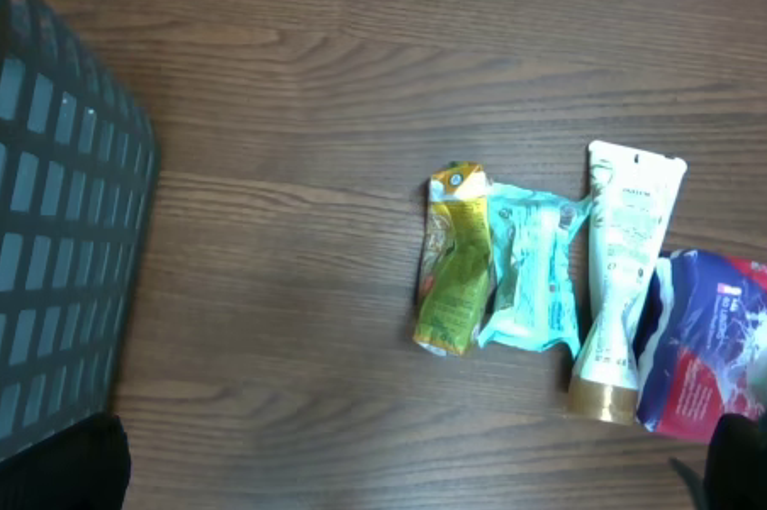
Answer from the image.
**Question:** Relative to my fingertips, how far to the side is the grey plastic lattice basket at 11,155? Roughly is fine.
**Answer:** 0.17 m to the left

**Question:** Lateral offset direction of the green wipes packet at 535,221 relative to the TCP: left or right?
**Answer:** Right

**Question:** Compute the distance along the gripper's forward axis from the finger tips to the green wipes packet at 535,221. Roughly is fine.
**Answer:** 0.30 m

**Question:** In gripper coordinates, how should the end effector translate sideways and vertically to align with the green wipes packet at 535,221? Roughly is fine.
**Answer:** 0.09 m to the right / 0.09 m down

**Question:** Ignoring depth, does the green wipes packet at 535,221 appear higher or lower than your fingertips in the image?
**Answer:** Higher

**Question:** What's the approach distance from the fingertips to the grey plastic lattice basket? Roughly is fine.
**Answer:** 0.15 m

